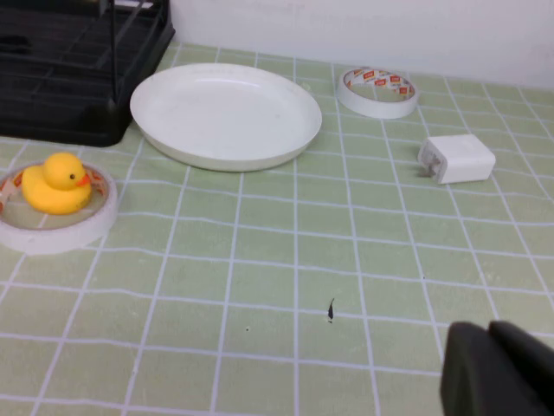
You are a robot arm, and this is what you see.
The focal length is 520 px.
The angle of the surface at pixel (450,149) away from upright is 89°.
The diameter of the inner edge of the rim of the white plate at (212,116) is 0.178 m.
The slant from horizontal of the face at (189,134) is 0°.
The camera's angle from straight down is 51°.
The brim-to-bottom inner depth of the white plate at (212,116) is 0.015 m.
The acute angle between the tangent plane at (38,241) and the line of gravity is 17°.
